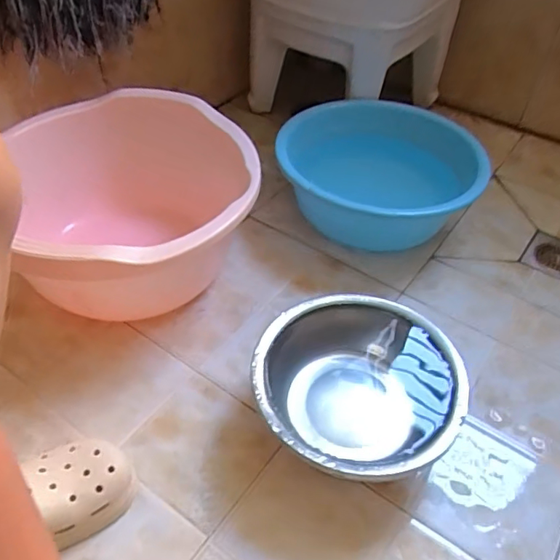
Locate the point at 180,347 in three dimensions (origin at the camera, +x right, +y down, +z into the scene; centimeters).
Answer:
(-13.0, 8.7, 68.3)

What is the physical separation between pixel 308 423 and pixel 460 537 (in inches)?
7.60

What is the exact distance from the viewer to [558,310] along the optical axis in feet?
2.622

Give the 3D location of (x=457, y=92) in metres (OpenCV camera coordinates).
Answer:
(0.435, -0.461, 1.296)

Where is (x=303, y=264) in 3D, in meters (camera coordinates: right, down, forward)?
(0.036, -0.024, 0.809)

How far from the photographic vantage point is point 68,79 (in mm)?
753

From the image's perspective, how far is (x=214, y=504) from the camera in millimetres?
554

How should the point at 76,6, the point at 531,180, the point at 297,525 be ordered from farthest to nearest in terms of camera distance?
1. the point at 531,180
2. the point at 76,6
3. the point at 297,525

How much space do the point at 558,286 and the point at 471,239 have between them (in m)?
0.155

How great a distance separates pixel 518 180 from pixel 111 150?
75.8 centimetres

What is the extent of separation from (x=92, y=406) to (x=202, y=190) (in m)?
0.351

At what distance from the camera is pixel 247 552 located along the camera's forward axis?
52.4 centimetres

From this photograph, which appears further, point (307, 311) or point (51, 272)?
point (307, 311)

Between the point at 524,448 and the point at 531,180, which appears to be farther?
the point at 531,180

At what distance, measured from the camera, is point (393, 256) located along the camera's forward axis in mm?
842

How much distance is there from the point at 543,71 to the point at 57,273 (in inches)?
40.87

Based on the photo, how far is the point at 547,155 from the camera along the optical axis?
1134 millimetres

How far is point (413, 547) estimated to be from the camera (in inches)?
21.12

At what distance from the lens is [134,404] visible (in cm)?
63.1

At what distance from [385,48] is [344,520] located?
75.1 centimetres

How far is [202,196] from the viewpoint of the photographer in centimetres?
80.7

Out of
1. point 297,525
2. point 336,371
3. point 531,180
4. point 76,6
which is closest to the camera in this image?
point 297,525
